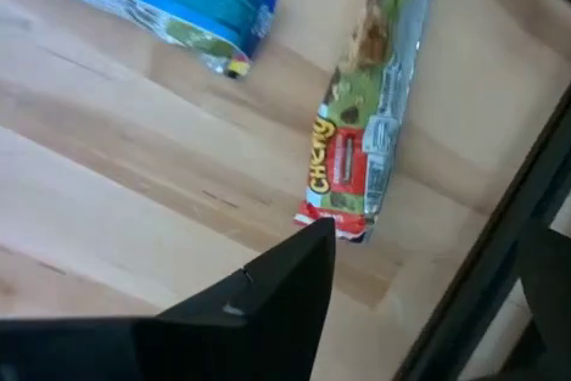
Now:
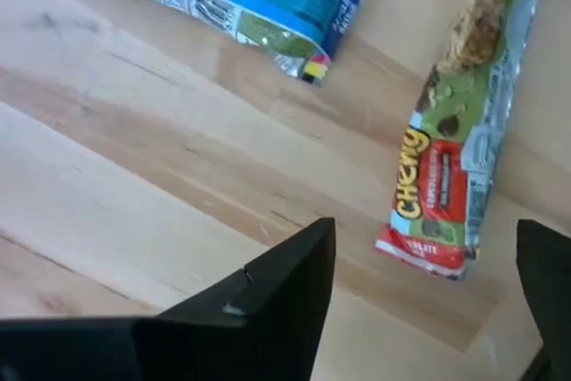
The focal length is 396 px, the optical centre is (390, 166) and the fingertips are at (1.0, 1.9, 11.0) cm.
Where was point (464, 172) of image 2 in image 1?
[364, 153]
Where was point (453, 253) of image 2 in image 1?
[356, 221]
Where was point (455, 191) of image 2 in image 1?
[357, 169]
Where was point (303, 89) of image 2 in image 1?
[228, 84]
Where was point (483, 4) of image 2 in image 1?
[373, 16]
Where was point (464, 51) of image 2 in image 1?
[359, 54]
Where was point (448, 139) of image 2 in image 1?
[350, 126]
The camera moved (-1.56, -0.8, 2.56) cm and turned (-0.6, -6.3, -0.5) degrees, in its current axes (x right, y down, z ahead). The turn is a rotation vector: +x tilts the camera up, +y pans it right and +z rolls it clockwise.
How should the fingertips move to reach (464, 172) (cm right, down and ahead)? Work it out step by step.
Match in image 1: (364, 153)
Lens distortion: small
With the camera's turn undone = (364, 153) rotated by (0.6, 6.3, 0.5) degrees = (408, 149)
Disparity in x = 408 - 464 = -56 px
Pixels from centre = 408 - 390 = 18 px
Depth = (focal length * move right - pixels from centre * move ahead) / disparity = (396 * (-1.56) - 18 * 2.56) / (-56) = (-617.76 - 46.08) / (-56) = -663.84 / (-56) = 11.9 cm
Right of the camera = (x - centre x) * depth / focal length = (464 - 390) * 11.9 / 396 = 2.2 cm
Down from the camera = (y - centre y) * depth / focal length = (172 - 166) * 11.9 / 396 = 0.2 cm
From the fingertips = (right, down, depth) - fingertips = (2.2, 0.2, 11.9) - (1.0, 1.9, 11.0) = (1.2, -1.7, 0.9) cm
Between the fingers? maybe
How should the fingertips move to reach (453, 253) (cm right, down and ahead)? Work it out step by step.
Match in image 1: (356, 221)
Lens distortion: small
With the camera's turn undone = (356, 221) rotated by (0.6, 6.3, 0.5) degrees = (399, 216)
Disparity in x = 399 - 453 = -54 px
Pixels from centre = 399 - 390 = 9 px
Depth = (focal length * move right - pixels from centre * move ahead) / disparity = (396 * (-1.56) - 9 * 2.56) / (-54) = (-617.76 - 23.04) / (-54) = -640.8 / (-54) = 11.9 cm
Right of the camera = (x - centre x) * depth / focal length = (453 - 390) * 11.9 / 396 = 1.9 cm
Down from the camera = (y - centre y) * depth / focal length = (253 - 166) * 11.9 / 396 = 2.6 cm
From the fingertips = (right, down, depth) - fingertips = (1.9, 2.6, 11.9) - (1.0, 1.9, 11.0) = (0.9, 0.7, 0.9) cm
Between the fingers? maybe
